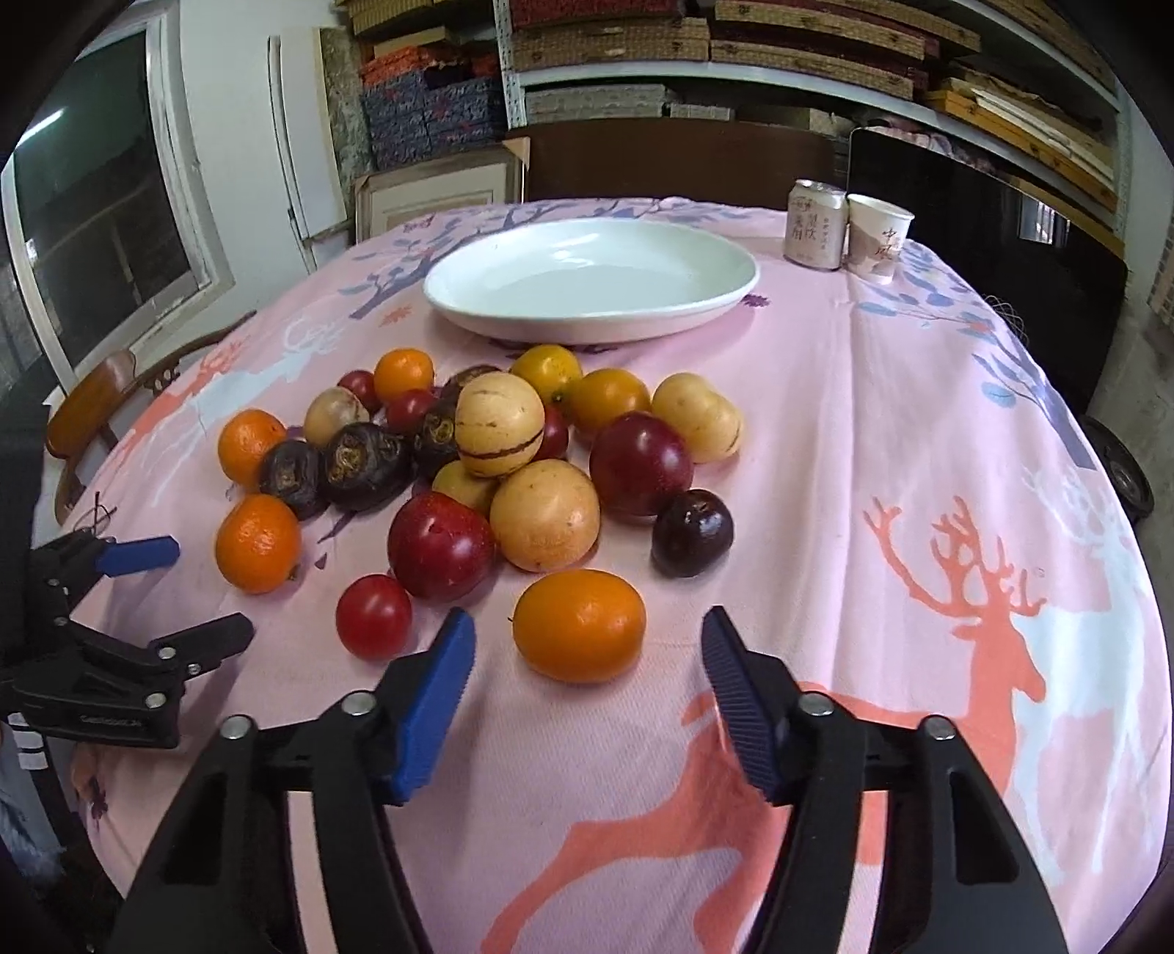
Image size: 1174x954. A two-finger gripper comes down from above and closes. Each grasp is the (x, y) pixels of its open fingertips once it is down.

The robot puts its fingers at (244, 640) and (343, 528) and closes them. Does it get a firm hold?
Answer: No

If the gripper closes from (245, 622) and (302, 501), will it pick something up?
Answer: Yes

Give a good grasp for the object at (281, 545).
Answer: [[222, 608], [315, 506]]

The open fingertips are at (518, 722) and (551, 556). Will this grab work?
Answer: No

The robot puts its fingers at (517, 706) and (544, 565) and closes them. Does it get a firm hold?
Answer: No

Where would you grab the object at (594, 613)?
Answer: [[455, 674], [699, 594]]

